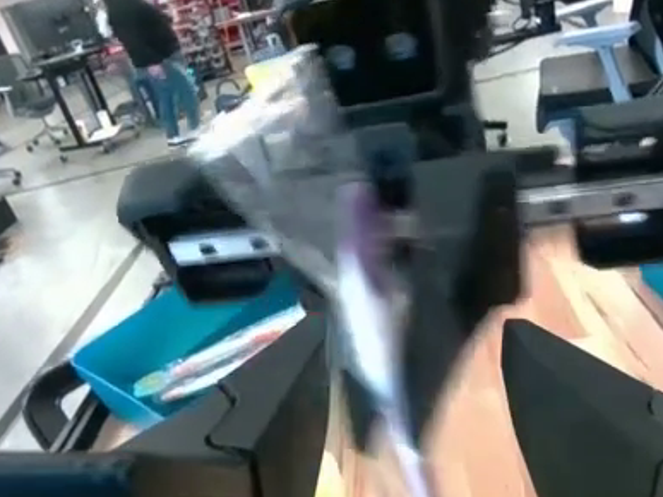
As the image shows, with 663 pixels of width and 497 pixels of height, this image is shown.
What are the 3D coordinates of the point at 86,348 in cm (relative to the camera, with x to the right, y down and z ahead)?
(-22.3, 9.2, 52.1)

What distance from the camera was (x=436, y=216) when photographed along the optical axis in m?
0.154

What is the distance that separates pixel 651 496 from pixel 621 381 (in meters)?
0.020

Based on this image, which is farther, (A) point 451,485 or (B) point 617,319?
(B) point 617,319

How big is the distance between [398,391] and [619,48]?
84.89 inches

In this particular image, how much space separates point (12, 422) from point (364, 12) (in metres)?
2.397

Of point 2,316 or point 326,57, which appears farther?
point 2,316

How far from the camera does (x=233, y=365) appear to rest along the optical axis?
0.532 metres

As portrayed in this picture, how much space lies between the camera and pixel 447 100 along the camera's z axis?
7.16 inches

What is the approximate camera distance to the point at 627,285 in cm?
49.6

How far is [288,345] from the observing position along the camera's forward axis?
92 millimetres

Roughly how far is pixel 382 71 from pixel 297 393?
124mm

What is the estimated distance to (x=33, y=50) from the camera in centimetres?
524.1

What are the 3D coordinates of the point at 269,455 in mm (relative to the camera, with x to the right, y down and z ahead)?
(-7, 25, 67)

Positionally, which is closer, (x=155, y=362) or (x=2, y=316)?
(x=155, y=362)

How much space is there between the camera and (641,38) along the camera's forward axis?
1776 millimetres

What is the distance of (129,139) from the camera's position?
19.288 ft
